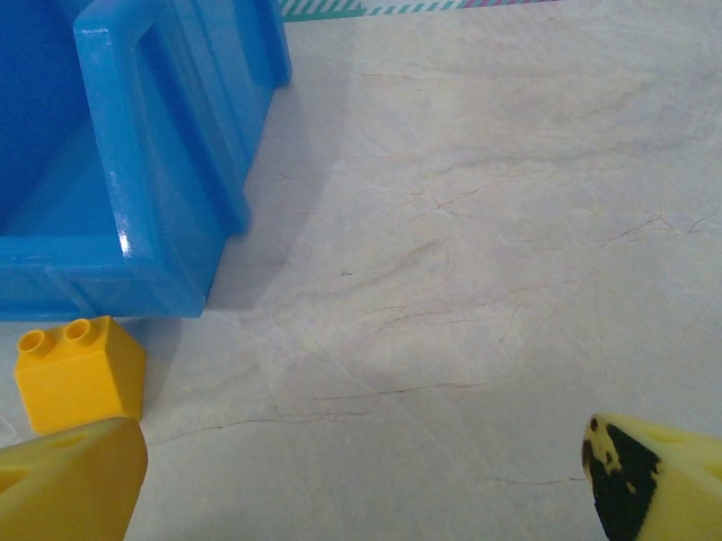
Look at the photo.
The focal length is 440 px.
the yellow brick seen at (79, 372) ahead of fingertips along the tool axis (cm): 5
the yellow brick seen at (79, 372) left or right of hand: left
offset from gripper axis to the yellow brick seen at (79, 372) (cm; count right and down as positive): [-10, 3]
